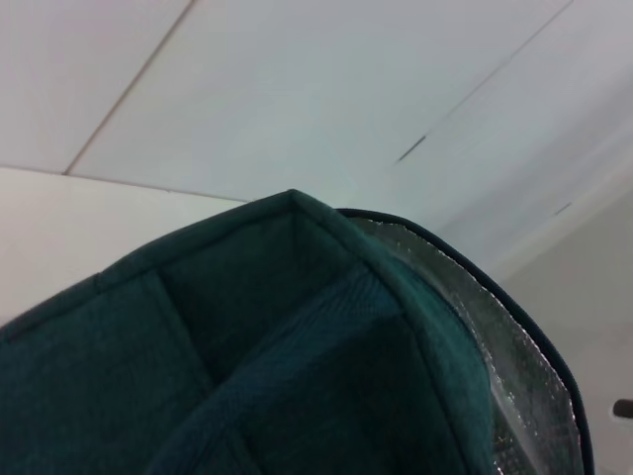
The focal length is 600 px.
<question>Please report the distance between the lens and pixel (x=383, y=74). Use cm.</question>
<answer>52.8 cm</answer>
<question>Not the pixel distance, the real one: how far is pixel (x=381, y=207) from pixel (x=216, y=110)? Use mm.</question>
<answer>365 mm</answer>
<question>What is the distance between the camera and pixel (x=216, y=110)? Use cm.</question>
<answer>46.6 cm</answer>
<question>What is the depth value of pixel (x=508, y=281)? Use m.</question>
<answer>1.655 m</answer>
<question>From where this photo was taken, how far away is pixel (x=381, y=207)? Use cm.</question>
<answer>78.6 cm</answer>
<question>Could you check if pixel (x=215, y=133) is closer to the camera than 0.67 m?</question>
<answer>Yes</answer>
